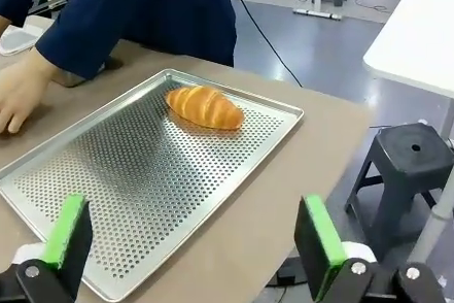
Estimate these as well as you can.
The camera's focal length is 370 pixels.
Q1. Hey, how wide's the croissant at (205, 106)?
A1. Roughly 0.062 m

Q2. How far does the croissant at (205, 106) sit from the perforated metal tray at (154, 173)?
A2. Roughly 0.132 m

